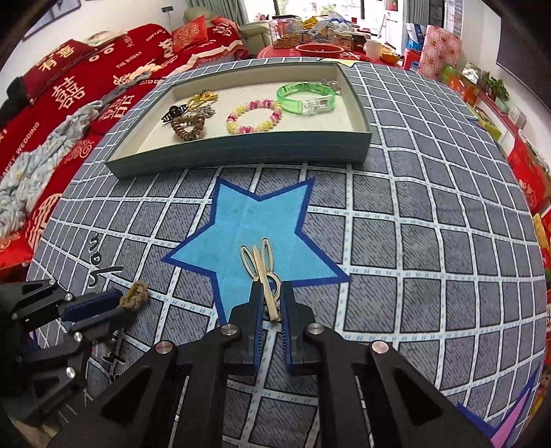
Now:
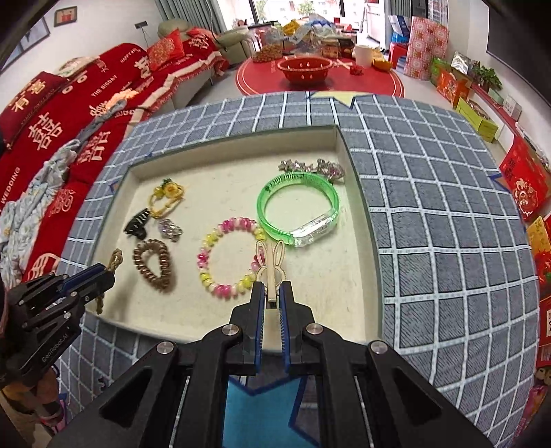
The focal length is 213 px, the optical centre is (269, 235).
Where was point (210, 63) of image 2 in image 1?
[232, 50]
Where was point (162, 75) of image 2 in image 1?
[186, 55]
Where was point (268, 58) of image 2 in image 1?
[287, 45]
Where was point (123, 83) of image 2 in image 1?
[147, 60]
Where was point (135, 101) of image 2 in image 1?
[159, 73]
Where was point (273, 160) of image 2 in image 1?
[289, 83]
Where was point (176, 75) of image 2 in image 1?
[199, 56]
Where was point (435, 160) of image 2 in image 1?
[415, 97]
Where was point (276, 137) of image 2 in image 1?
[292, 68]
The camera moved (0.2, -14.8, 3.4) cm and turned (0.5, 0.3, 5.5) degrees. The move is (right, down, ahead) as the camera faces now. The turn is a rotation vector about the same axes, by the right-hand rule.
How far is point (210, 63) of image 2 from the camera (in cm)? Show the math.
Match in image 1: (232, 50)
Lens distortion: too large to triangulate
Depth ≈ 138.4 cm
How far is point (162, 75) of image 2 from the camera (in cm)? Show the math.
Match in image 1: (186, 55)
Lens distortion: too large to triangulate
Depth ≈ 103.6 cm
